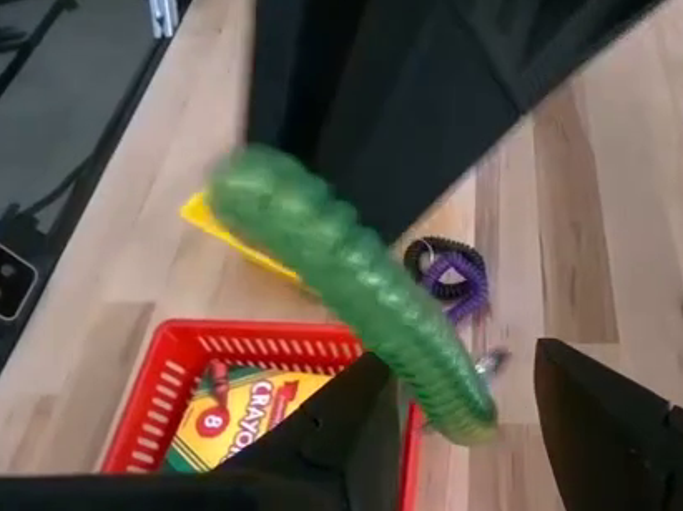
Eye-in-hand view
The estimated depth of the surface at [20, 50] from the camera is two hundred thirty-one centimetres.
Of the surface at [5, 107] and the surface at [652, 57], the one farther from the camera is the surface at [5, 107].
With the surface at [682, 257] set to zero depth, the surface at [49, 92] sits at one hundred seventy-eight centimetres.
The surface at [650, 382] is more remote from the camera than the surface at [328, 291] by twenty-two centimetres.
